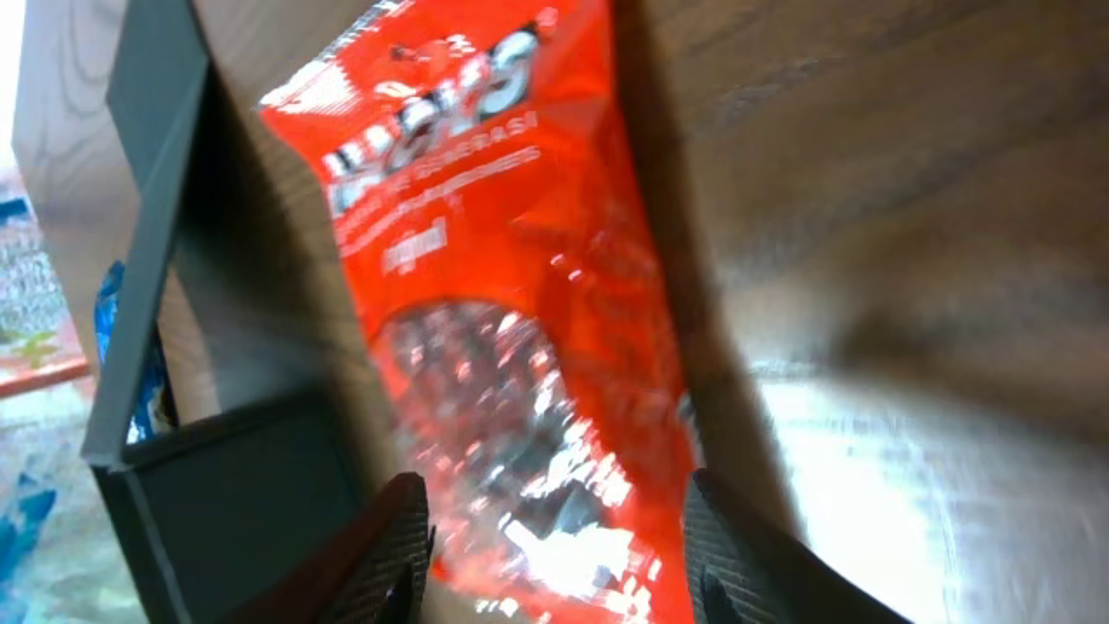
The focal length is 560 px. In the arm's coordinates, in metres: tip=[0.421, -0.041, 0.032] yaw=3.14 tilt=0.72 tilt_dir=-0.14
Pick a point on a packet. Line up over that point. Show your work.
Packet: pixel (447, 118)
Going straight down, the gripper lands at: (619, 461)
Offset right in the image ≈ -0.056 m
Offset up in the image ≈ 0.063 m
Image right, in the arm's axes = (cos(yaw), sin(yaw)) = (cos(3.14), sin(3.14)) = (-1.000, 0.002)
Image up, in the arm's axes = (-sin(yaw), cos(yaw)) = (-0.002, -1.000)
Move = offset right × image right + offset up × image up = -0.056 × (-1.000, 0.002) + 0.063 × (-0.002, -1.000) = (0.056, -0.063) m
New position = tip + move = (0.421, -0.041) + (0.056, -0.063) = (0.477, -0.104) m
Distance to move = √(0.056² + (-0.063)²) = 0.084 m
Lined up to begin with (within 0.02 m)? 0.084 ≥ 0.02, so no
